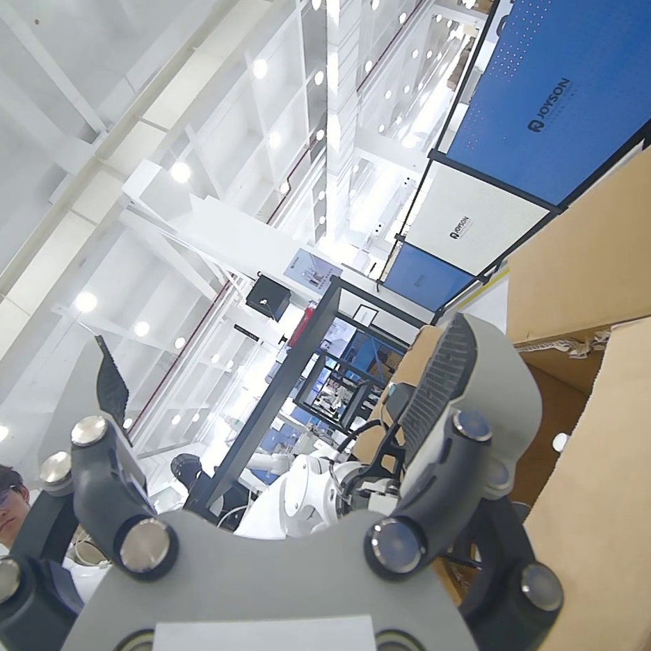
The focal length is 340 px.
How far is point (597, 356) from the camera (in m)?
0.28
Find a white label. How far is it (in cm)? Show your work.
Position in the image: (270, 645)
Edge pixels: (154, 641), (375, 641)
Apparent size = 375 - 154 = 221 px
True size ~ 3.4 cm
Depth = focal length * true size / apparent size = 340 * 3.4 / 221 = 5.2 cm
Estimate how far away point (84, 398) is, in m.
0.09
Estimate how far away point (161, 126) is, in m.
3.82
